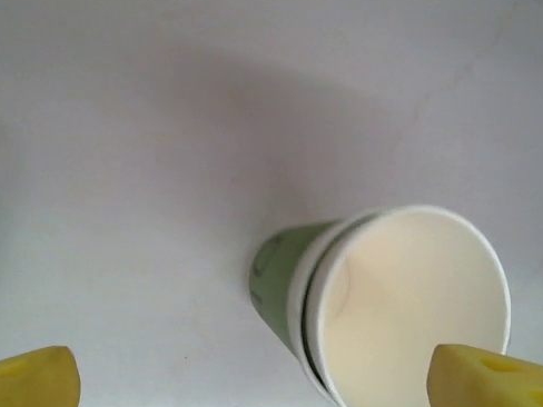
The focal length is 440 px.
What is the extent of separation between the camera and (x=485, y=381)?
0.075m

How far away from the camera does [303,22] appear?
0.962ft

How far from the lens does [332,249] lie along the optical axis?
6.75 inches

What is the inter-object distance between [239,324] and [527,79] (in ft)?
0.980

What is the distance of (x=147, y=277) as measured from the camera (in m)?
0.253

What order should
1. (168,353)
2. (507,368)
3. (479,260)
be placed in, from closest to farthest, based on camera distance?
(507,368), (479,260), (168,353)

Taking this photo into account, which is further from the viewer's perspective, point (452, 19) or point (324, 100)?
point (452, 19)

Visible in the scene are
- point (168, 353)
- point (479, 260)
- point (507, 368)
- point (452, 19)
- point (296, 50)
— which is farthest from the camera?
point (452, 19)

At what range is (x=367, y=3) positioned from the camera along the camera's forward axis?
1.020 feet

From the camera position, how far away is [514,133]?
355mm

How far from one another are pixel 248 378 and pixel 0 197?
0.591 feet

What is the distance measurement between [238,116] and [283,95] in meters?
0.034

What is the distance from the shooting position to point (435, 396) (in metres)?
0.093

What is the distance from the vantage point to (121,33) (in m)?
0.252

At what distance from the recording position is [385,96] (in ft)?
1.030

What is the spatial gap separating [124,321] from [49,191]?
85 mm

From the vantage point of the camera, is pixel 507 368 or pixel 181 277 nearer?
pixel 507 368

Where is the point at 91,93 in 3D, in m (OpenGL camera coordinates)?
(-0.103, 0.063, -0.245)

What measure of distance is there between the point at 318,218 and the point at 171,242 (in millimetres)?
98

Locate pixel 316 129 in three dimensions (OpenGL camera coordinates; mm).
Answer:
(30, 49, -294)

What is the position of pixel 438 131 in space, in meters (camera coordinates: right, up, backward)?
(0.123, 0.053, -0.329)

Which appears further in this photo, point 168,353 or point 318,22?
point 318,22

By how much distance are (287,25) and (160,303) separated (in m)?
0.195
